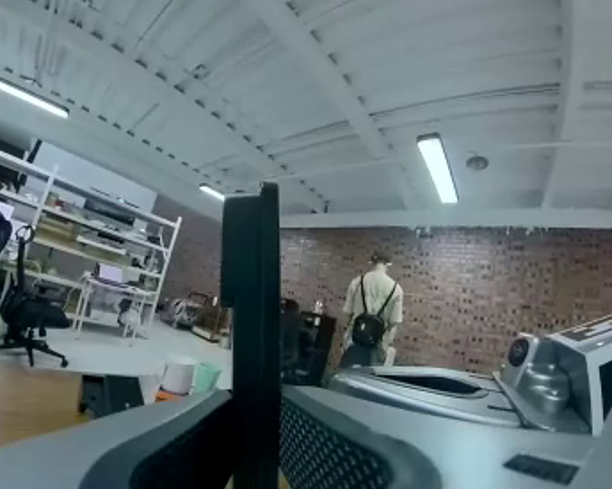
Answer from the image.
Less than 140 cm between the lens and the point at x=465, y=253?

No

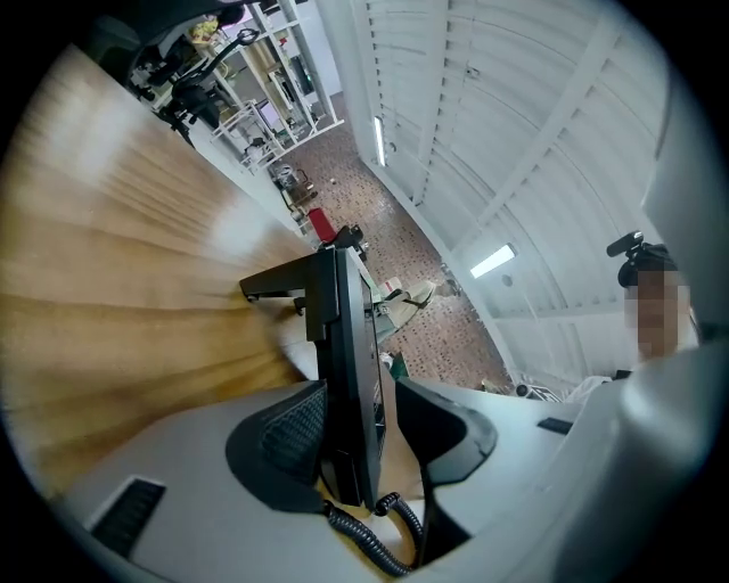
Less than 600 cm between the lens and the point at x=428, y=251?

Yes

